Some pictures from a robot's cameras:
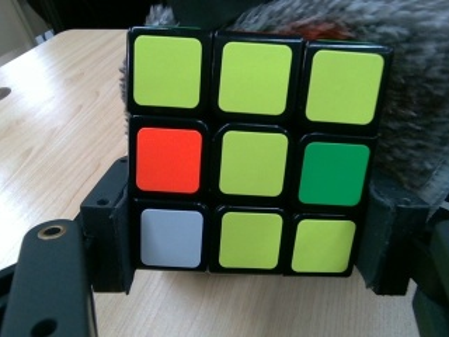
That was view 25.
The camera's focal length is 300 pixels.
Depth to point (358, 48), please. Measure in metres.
0.076 meters.

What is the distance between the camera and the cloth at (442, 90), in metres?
0.104 meters.

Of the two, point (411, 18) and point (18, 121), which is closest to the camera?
Point (411, 18).

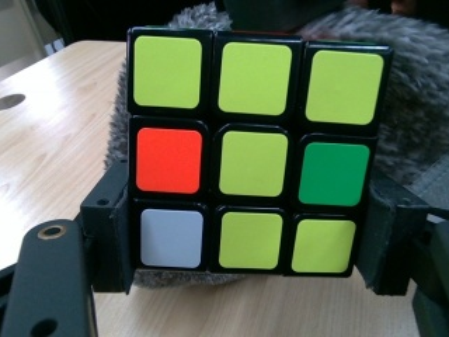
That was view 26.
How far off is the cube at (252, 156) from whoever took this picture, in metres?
0.081 meters.

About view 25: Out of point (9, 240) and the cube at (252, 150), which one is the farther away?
Point (9, 240).

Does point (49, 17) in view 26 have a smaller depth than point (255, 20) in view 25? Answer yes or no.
No.

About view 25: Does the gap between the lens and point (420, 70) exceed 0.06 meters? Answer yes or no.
Yes.

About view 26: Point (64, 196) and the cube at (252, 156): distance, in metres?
0.239 meters.

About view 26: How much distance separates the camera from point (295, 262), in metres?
0.089 meters.

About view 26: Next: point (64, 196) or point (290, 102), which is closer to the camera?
Point (290, 102).

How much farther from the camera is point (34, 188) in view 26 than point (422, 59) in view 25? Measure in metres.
0.173 meters.

